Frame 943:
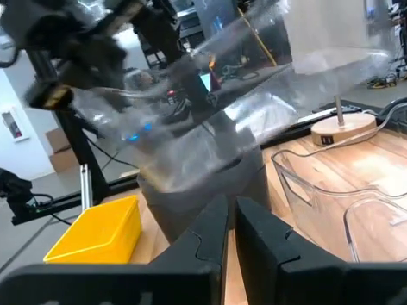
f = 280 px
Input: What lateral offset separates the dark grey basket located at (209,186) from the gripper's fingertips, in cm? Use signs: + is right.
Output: -0.8
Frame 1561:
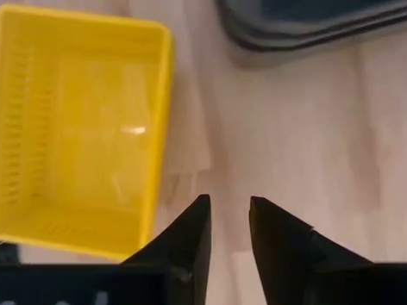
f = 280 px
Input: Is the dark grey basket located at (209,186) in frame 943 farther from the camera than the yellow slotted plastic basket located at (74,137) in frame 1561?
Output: yes
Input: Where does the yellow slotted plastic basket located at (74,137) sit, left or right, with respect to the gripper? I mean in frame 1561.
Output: left
